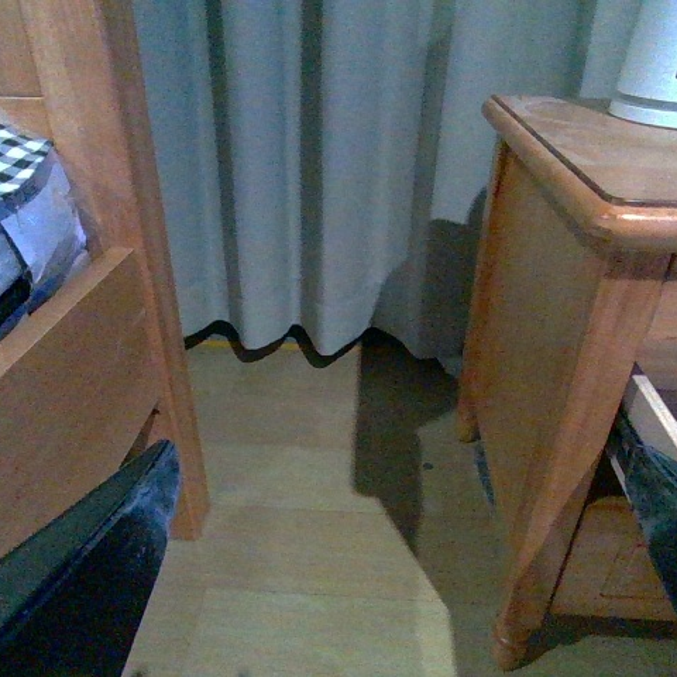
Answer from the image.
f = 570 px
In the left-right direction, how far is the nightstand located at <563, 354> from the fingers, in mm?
Right by 140 mm
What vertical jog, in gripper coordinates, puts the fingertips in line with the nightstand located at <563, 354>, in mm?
Down by 132 mm
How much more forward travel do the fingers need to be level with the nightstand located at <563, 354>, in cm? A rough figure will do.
26 cm
